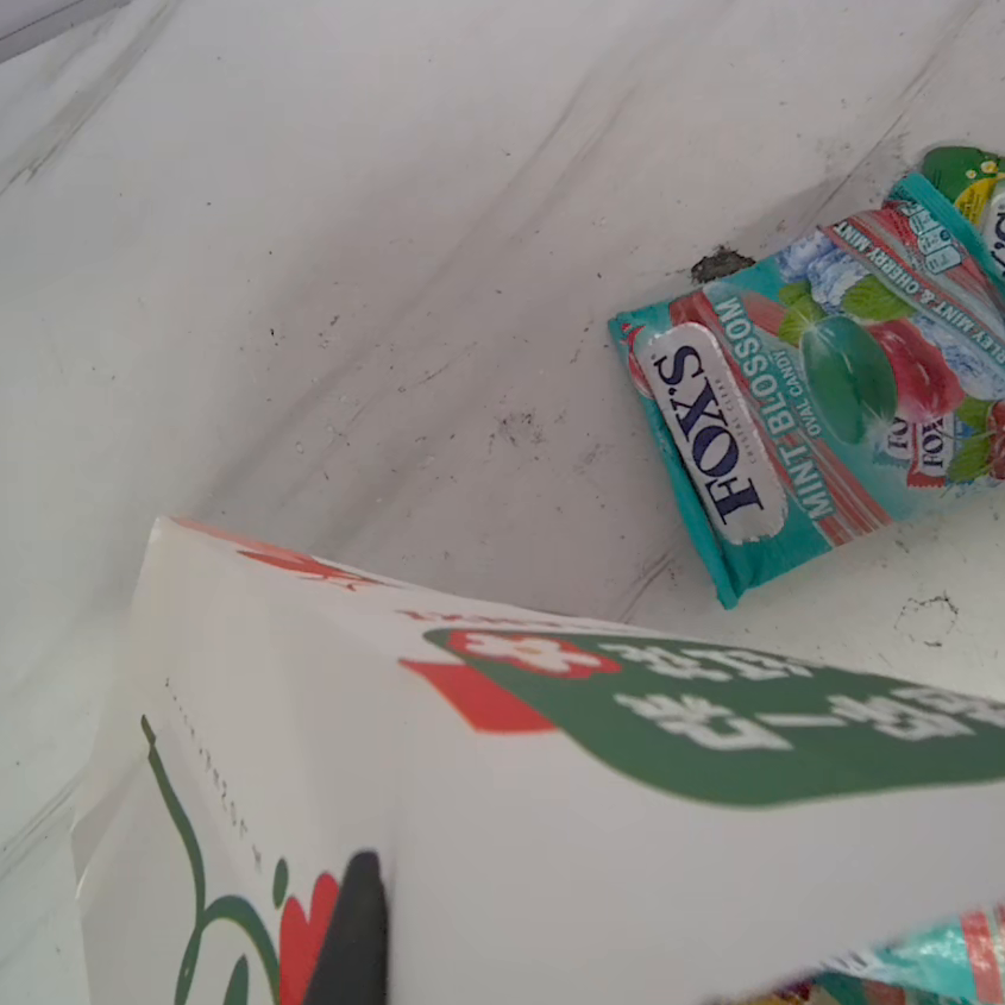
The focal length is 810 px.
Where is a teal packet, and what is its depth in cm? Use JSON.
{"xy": [841, 382], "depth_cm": 33.1}
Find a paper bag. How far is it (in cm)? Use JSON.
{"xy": [389, 718], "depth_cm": 9.3}
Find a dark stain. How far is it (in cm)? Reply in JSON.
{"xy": [722, 263], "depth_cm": 38.9}
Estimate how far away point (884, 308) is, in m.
0.335
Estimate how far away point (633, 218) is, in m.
0.401
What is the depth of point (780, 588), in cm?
36.4
